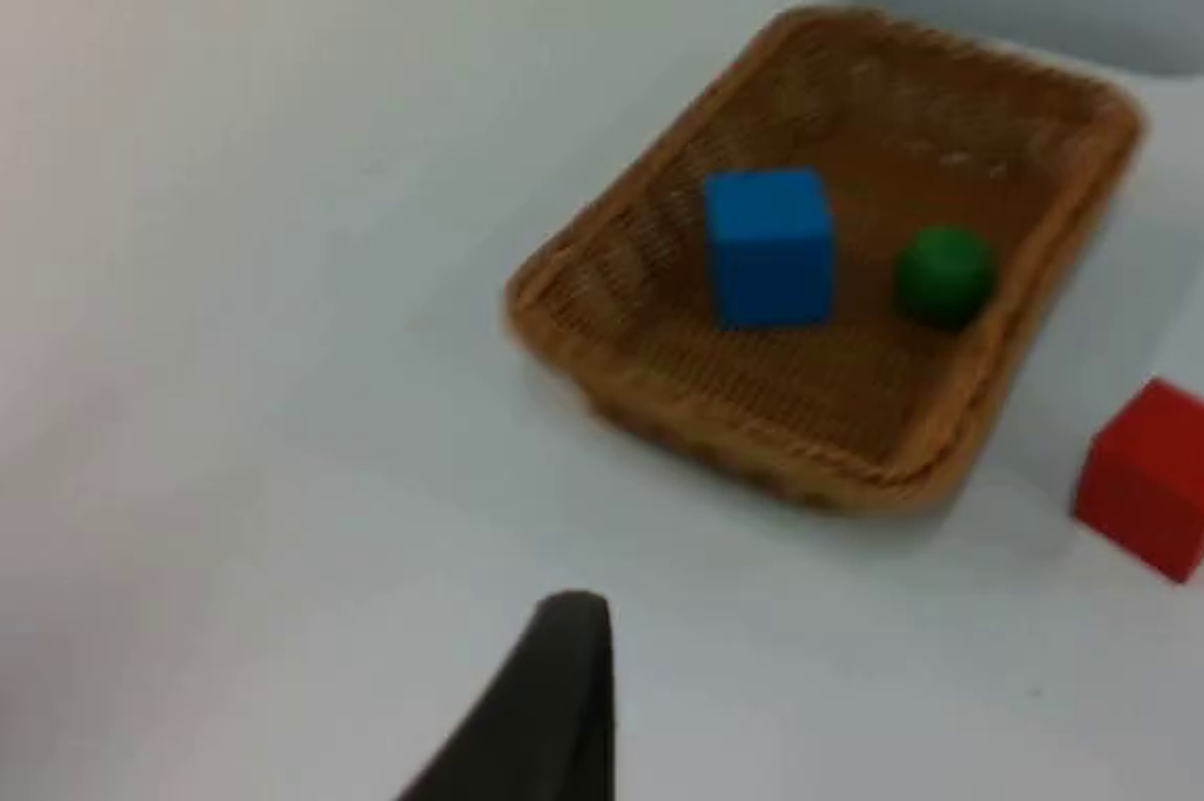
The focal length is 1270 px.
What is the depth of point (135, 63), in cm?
74.6
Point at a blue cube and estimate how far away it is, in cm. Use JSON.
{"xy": [768, 244], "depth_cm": 53.0}
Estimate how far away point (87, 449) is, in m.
0.536
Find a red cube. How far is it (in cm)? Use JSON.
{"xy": [1169, 479], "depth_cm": 46.5}
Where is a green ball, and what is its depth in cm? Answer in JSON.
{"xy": [944, 273], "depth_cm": 54.9}
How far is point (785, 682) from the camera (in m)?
0.458
